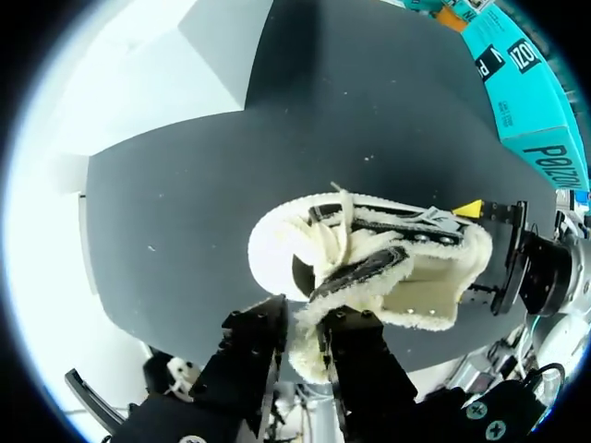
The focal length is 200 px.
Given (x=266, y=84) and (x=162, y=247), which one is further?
(x=162, y=247)

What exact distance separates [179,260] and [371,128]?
0.274m

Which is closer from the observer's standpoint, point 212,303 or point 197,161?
point 197,161

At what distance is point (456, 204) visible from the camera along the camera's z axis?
0.615 feet

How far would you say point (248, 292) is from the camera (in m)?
0.209

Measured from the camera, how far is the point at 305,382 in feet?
0.754

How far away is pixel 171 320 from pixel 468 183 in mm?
467

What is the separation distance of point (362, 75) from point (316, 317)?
0.249 meters

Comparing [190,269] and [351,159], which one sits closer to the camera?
[351,159]

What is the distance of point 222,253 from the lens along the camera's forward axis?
0.204 metres

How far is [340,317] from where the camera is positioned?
8.7 cm

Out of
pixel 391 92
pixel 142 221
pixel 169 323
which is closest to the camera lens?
pixel 391 92

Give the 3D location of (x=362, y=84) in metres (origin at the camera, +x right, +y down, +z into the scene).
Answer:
(0.067, -0.167, 0.173)

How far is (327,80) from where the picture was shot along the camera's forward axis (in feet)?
0.570

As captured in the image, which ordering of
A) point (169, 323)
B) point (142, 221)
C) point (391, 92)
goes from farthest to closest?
point (169, 323), point (142, 221), point (391, 92)

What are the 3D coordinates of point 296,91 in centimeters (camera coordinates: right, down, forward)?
(-0.8, -15.2, 17.7)

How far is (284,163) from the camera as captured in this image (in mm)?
189

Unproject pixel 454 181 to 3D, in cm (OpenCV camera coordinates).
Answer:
(18.6, -5.9, 18.4)

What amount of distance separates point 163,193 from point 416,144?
1.013ft

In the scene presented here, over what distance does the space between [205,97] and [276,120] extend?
0.264ft

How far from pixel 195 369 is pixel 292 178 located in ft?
6.009

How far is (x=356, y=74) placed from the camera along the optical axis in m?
0.171

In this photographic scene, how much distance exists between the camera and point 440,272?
0.541 feet
